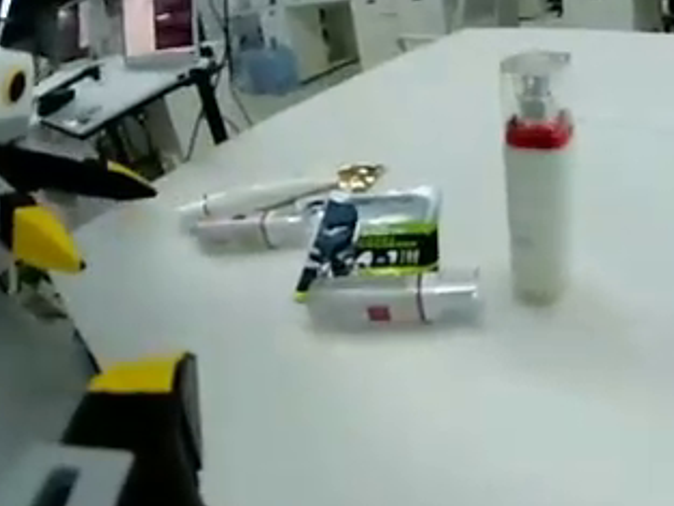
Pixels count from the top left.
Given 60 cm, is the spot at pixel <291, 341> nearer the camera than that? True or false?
true
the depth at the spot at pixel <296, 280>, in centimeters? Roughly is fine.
39 cm
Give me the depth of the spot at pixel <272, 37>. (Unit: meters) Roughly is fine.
3.54 m
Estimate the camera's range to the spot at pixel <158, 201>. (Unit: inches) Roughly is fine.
24 in
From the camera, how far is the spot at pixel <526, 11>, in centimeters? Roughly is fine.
327 cm
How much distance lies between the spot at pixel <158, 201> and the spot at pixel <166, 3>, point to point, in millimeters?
378 mm
